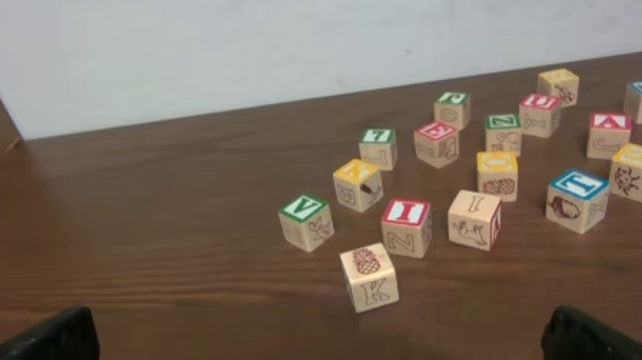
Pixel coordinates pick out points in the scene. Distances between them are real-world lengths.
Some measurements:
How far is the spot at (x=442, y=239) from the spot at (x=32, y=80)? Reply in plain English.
60.4cm
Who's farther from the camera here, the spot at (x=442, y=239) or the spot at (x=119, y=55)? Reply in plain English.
It's the spot at (x=119, y=55).
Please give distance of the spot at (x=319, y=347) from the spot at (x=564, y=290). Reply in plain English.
Straight line: 15.9cm.
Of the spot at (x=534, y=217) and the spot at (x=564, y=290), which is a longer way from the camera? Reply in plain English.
The spot at (x=534, y=217) is the farther one.
